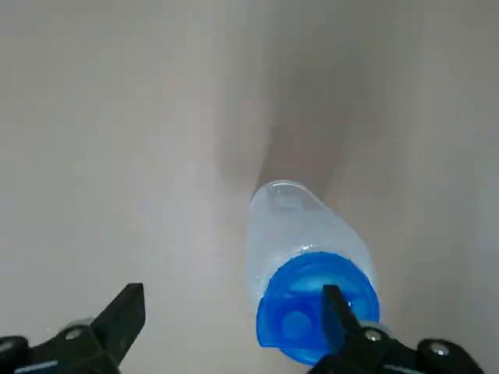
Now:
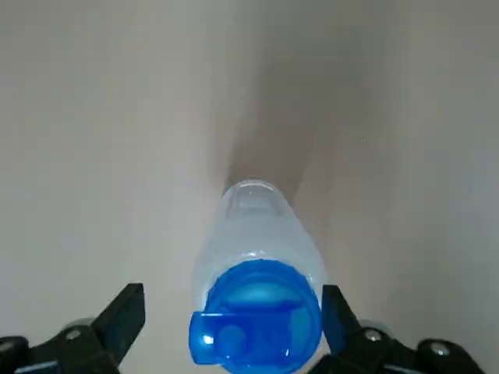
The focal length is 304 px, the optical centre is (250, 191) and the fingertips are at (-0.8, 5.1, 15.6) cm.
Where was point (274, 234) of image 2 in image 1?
[323, 230]
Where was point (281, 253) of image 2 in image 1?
[335, 247]
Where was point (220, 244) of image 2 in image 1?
[274, 239]
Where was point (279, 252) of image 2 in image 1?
[333, 245]
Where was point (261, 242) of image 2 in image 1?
[315, 237]
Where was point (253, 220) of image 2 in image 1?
[297, 217]
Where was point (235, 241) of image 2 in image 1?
[290, 236]
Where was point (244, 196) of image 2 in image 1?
[278, 195]
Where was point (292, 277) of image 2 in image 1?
[350, 269]
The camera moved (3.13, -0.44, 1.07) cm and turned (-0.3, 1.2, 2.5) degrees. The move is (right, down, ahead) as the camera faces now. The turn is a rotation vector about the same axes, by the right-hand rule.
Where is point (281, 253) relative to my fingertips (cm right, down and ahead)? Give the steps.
In image 1: (335, 247)
Lens distortion: small
Without the rotation = (335, 247) rotated by (0.3, -1.2, -2.5) degrees = (330, 241)
Disparity in x = 330 - 281 = 49 px
Pixels from centre = 330 - 250 = 80 px
Depth = (focal length * move right - pixels from centre * move ahead) / disparity = (304 * 3.13 - 80 * 1.07) / 49 = (951.52 - 85.6) / 49 = 865.92 / 49 = 17.7 cm
Right of the camera = (x - centre x) * depth / focal length = (281 - 250) * 17.7 / 304 = 1.8 cm
Down from the camera = (y - centre y) * depth / focal length = (253 - 191) * 17.7 / 304 = 3.6 cm
From the fingertips = (right, down, depth) - fingertips = (1.8, 3.6, 17.7) - (-0.8, 5.1, 15.6) = (2.6, -1.5, 2.1) cm
Would the fingertips close on that exact spot? no
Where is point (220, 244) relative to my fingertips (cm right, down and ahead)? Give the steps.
In image 1: (274, 239)
Lens distortion: small
Without the rotation = (274, 239) rotated by (0.3, -1.2, -2.5) degrees = (270, 236)
Disparity in x = 270 - 220 = 50 px
Pixels from centre = 270 - 250 = 20 px
Depth = (focal length * move right - pixels from centre * move ahead) / disparity = (304 * 3.13 - 20 * 1.07) / 50 = (951.52 - 21.4) / 50 = 930.12 / 50 = 18.6 cm
Right of the camera = (x - centre x) * depth / focal length = (220 - 250) * 18.6 / 304 = -1.8 cm
Down from the camera = (y - centre y) * depth / focal length = (244 - 191) * 18.6 / 304 = 3.2 cm
From the fingertips = (right, down, depth) - fingertips = (-1.8, 3.2, 18.6) - (-0.8, 5.1, 15.6) = (-1.0, -1.9, 3.0) cm
Would the fingertips close on that exact spot? no
